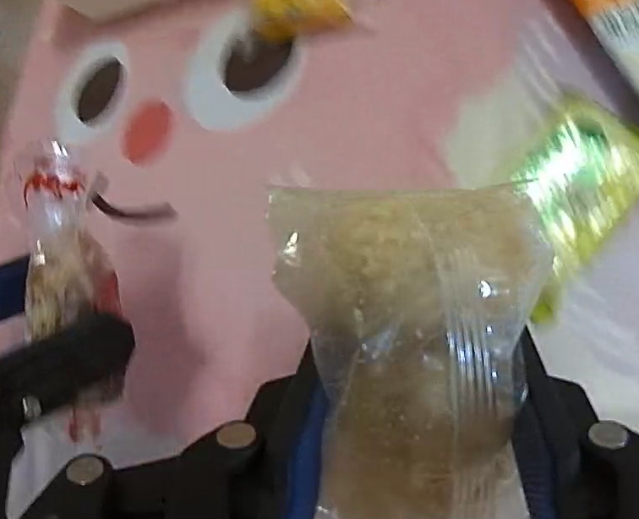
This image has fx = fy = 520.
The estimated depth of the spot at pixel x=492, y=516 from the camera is 105 millimeters.
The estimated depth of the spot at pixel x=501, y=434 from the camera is 96 millimeters.
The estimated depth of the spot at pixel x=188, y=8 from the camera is 252 millimeters.
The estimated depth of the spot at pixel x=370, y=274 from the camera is 104 millimeters.
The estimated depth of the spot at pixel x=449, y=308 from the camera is 97 millimeters.
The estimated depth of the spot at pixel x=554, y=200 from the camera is 148 millimeters.
